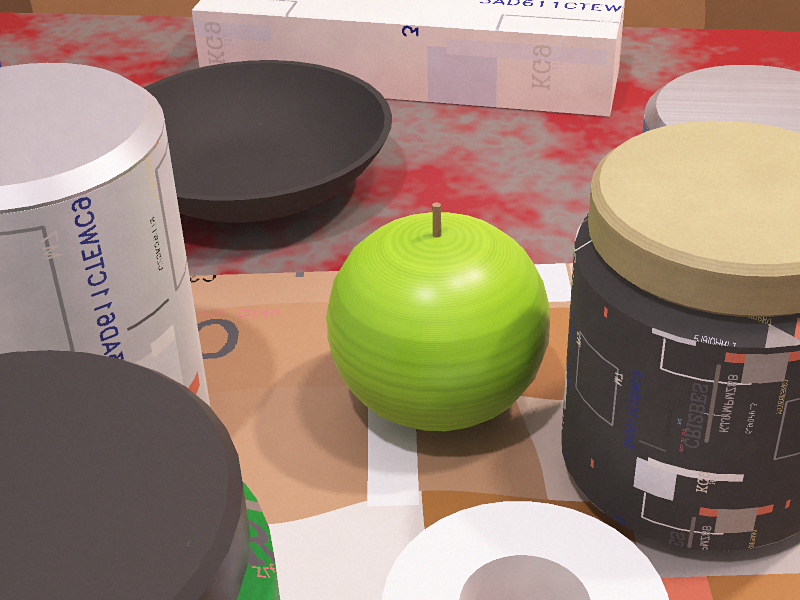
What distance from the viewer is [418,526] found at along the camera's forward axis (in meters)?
0.341

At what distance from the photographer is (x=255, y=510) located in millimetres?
209

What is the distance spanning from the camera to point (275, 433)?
0.374 meters

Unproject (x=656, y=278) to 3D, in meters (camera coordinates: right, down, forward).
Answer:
(0.060, -0.005, 0.286)

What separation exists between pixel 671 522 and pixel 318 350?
137 mm

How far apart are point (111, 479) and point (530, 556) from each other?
14.5cm

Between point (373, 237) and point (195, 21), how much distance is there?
0.235m

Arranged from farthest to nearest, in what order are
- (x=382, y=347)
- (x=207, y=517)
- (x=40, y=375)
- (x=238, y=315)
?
1. (x=238, y=315)
2. (x=382, y=347)
3. (x=40, y=375)
4. (x=207, y=517)

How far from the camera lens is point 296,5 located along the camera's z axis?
21.46 inches

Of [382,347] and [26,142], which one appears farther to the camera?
[382,347]

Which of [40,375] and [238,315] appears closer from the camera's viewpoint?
[40,375]

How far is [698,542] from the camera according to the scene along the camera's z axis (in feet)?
1.058

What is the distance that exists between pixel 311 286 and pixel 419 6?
0.550 feet

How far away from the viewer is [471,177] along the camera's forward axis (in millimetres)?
494

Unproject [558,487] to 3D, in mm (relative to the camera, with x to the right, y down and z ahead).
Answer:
(46, 54, 352)

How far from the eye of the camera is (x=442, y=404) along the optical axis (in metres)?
0.342

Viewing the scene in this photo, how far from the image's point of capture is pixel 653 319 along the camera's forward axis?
0.290 metres
